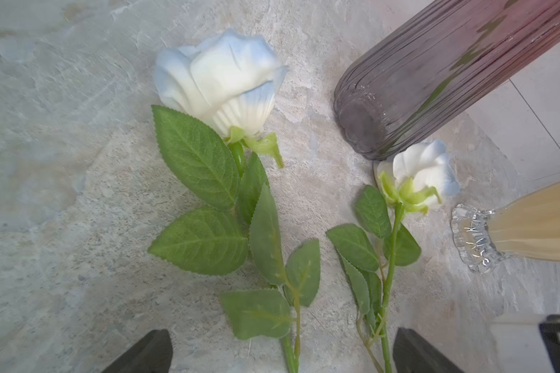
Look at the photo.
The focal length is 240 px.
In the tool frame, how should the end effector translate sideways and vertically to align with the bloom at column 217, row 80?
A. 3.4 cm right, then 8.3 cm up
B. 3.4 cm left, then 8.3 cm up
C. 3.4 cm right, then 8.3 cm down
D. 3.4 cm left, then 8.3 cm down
B. 3.4 cm left, then 8.3 cm up

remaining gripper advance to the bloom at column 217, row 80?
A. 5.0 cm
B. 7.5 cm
B. 7.5 cm

